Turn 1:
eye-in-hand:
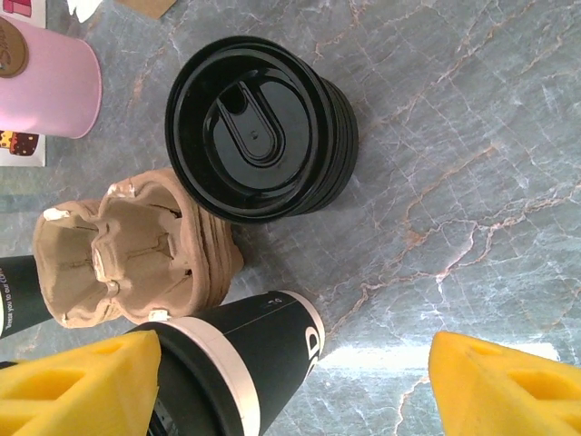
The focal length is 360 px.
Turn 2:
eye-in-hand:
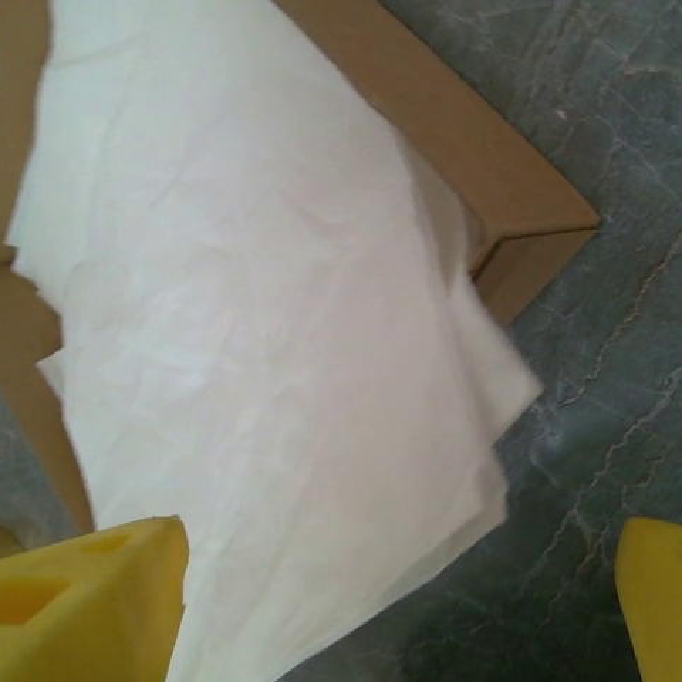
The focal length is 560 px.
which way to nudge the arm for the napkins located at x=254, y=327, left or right left
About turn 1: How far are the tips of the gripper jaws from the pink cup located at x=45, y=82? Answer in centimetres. 35.8
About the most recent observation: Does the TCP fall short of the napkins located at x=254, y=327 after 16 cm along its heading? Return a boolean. false
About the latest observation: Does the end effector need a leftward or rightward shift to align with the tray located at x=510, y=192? right
